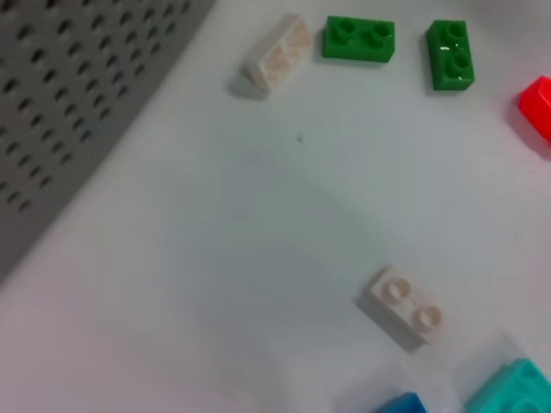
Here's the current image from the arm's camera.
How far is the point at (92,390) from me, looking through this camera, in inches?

7.7

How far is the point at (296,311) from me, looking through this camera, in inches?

8.4

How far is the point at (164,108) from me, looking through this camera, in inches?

9.0

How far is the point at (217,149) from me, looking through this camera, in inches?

8.9

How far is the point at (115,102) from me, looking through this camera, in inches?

7.2

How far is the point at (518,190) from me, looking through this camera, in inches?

9.3

